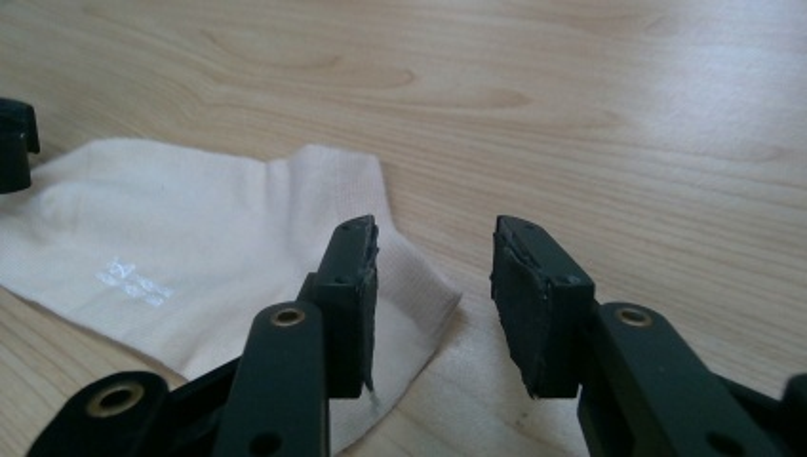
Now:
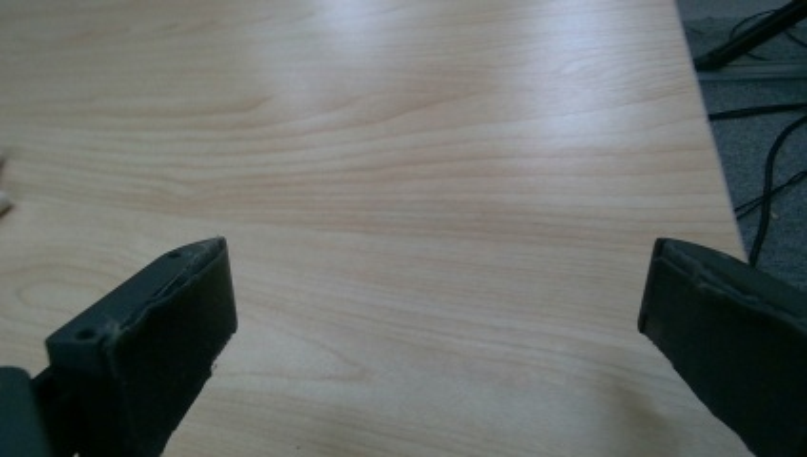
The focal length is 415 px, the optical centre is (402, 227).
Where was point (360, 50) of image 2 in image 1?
out of view
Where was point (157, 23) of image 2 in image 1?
[467, 73]
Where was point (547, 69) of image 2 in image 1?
out of view
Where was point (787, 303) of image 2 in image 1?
on the gripper
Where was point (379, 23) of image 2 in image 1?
out of view
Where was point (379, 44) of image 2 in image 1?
out of view
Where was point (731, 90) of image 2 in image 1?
out of view
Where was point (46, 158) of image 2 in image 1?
out of view
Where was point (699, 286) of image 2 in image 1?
on the gripper
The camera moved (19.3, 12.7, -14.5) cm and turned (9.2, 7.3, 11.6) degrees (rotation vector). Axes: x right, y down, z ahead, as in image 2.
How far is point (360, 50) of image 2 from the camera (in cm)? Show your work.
Match in image 1: out of view, so can't triangulate
Depth ~ 23.9 cm
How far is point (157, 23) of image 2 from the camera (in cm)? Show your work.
Match in image 1: (467, 73)
Lens distortion: small
Corrected for the turn = (467, 73) rotated by (-9.2, -7.3, -11.6) degrees = (388, 142)
Disparity in x = 388 - 157 = 231 px
Pixels from centre = 388 - 402 = -14 px
Depth = (focal length * move right - pixels from centre * move ahead) / disparity = (415 * 19.3 - (-14) * (-14.5)) / 231 = (8009.5 - 203) / 231 = 7806.5 / 231 = 33.8 cm
